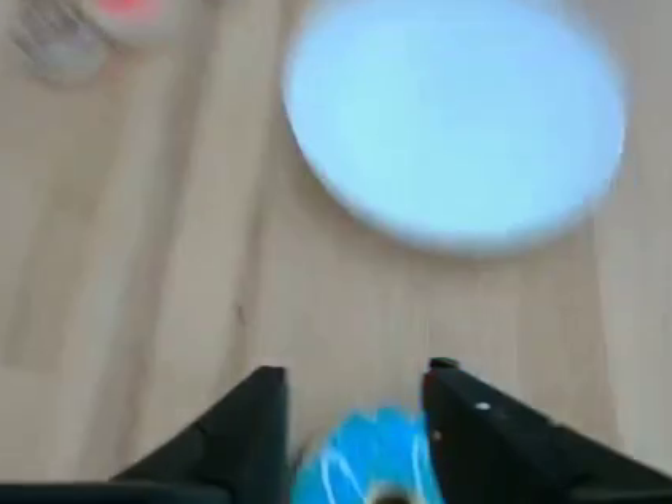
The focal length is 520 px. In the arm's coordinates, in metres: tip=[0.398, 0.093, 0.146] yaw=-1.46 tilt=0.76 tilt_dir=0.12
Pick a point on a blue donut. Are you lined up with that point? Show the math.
Blue donut: at (375, 498)
Where the gripper would land if lowered vertically: (336, 438)
Error right in the image ≈ 0.015 m
Error up in the image ≈ -0.022 m
Image right, in the arm's axes = (cos(yaw), sin(yaw)) = (cos(-1.46), sin(-1.46)) = (0.111, -0.994)
Image up, in the arm's axes = (-sin(yaw), cos(yaw)) = (0.994, 0.111)
Move = error right * image right + error up * image up = 0.015 * (0.111, -0.994) + (-0.022) * (0.994, 0.111) = (-0.020, -0.017) m
Target = tip + move = (0.398, 0.093) + (-0.020, -0.017) = (0.378, 0.076) m
Distance to move = sqrt((-0.020)^2 + (-0.017)^2) = 0.026 m
Lined up (within 0.02 m)? 0.026 >= 0.02, so no
